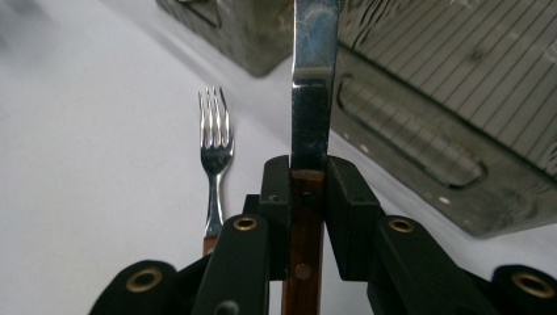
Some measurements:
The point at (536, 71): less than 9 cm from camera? No.
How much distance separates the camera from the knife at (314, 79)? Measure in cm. 8.4 cm.
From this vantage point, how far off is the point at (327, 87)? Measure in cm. 8.4 cm.
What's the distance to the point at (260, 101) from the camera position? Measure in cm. 21.9 cm.
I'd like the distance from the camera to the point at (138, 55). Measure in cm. 25.1 cm.
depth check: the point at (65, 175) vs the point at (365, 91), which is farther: The point at (65, 175).
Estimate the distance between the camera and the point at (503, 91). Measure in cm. 20.5 cm.
